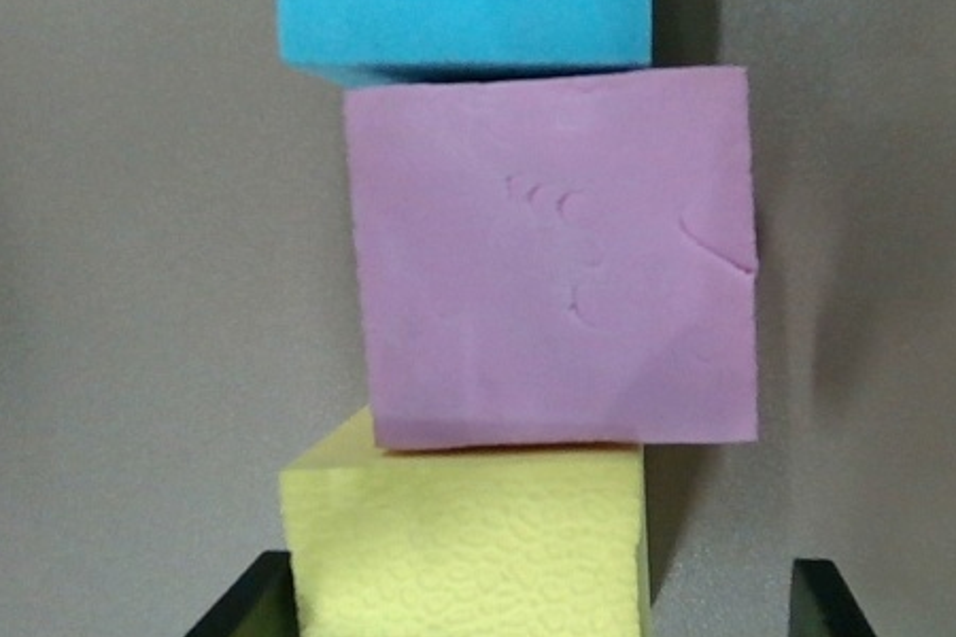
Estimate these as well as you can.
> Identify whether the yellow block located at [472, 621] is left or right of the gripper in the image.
left
